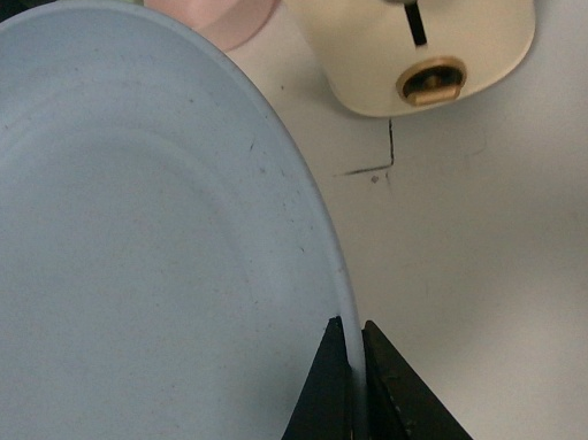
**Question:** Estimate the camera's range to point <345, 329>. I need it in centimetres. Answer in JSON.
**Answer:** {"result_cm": 8.8}

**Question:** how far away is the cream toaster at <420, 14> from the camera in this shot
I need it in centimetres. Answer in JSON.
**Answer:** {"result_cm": 21.8}

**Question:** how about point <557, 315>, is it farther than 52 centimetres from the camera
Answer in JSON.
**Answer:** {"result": false}

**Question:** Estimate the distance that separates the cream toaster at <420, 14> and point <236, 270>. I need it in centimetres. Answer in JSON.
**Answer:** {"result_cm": 16.4}

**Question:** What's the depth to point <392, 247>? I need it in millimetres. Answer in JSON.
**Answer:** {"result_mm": 282}

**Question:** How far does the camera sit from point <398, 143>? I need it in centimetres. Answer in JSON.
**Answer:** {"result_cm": 30.3}

